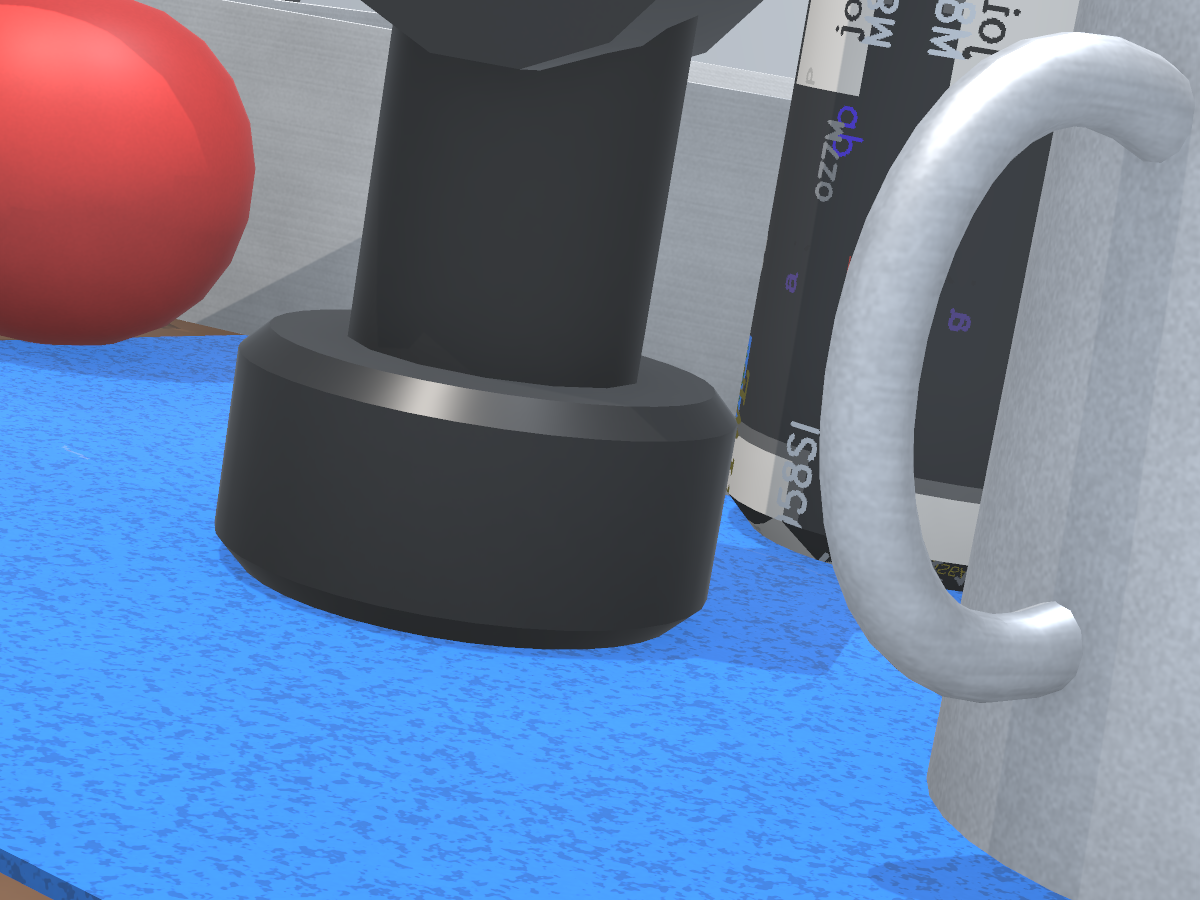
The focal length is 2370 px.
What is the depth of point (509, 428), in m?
0.32
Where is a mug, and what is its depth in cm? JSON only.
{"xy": [1059, 459], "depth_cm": 26.6}
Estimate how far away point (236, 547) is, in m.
0.34
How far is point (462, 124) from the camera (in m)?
0.33
